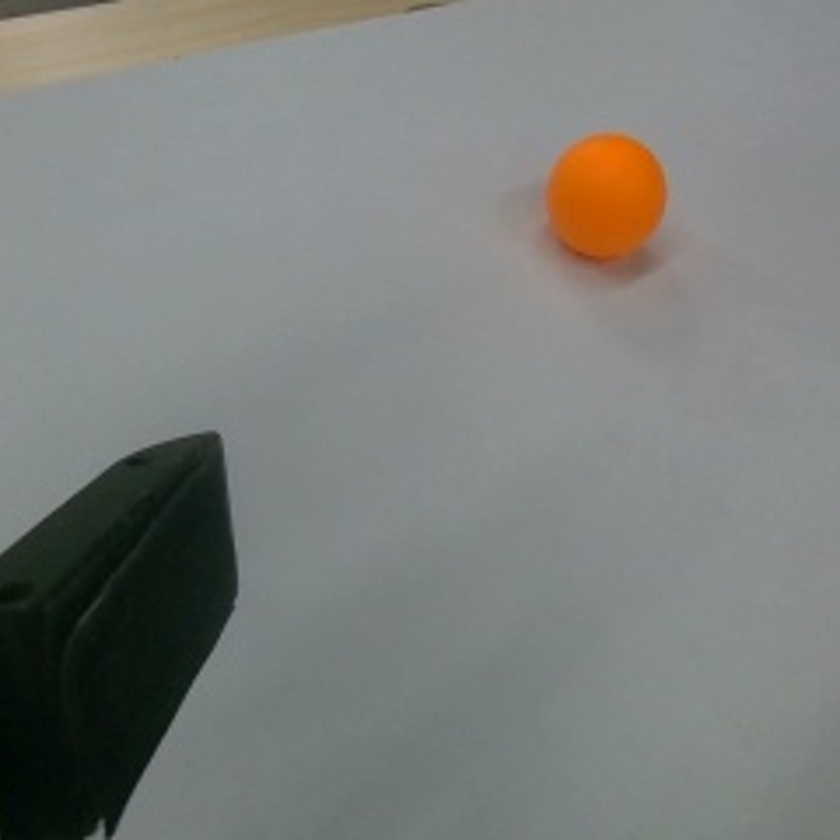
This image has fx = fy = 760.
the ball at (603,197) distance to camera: 0.240 m
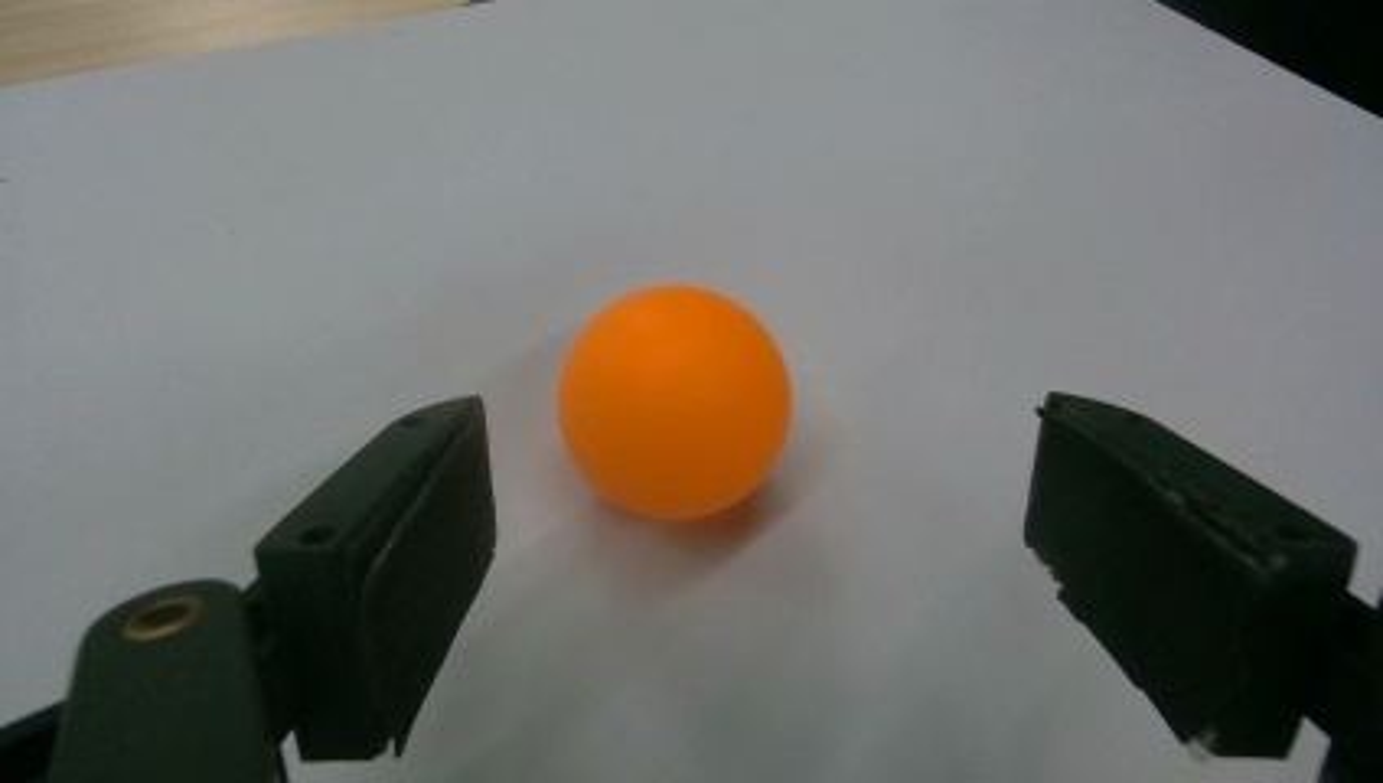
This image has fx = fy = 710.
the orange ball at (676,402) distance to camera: 0.106 m
